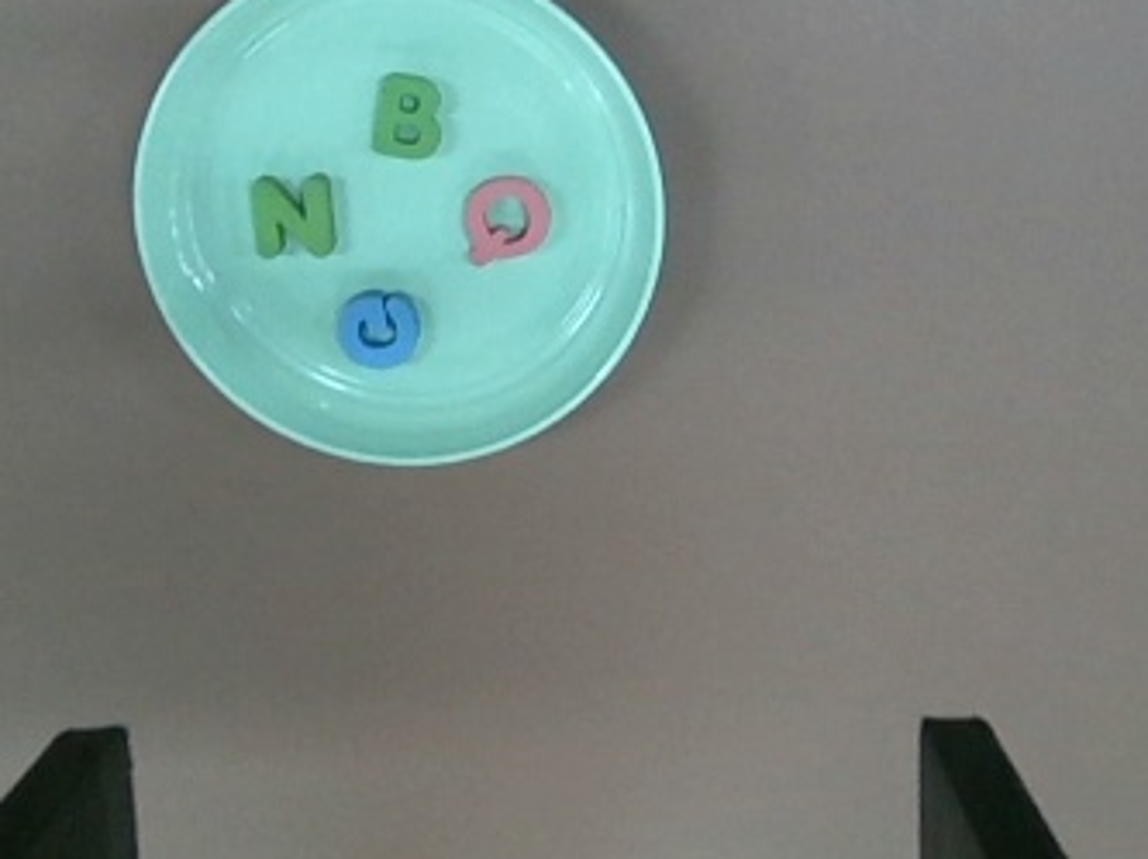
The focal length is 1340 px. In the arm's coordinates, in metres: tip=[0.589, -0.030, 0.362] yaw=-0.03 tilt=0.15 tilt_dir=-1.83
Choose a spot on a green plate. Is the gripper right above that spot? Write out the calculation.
Green plate: pixel (405, 205)
Going straight down, the gripper lands at: (609, 174)
Offset right in the image ≈ -0.080 m
Offset up in the image ≈ -0.012 m
Image right, in the arm's axes = (cos(yaw), sin(yaw)) = (cos(-0.03), sin(-0.03)) = (1.000, -0.030)
Image up, in the arm's axes = (-sin(yaw), cos(yaw)) = (0.030, 1.000)
Move = offset right × image right + offset up × image up = -0.080 × (1.000, -0.030) + (-0.012) × (0.030, 1.000) = (-0.080, -0.010) m
Target = tip + move = (0.589, -0.030) + (-0.080, -0.010) = (0.509, -0.040) m
Distance to move = √((-0.080)² + (-0.010)²) = 0.081 m
Lined up (within 0.02 m)? 0.081 ≥ 0.02, so no
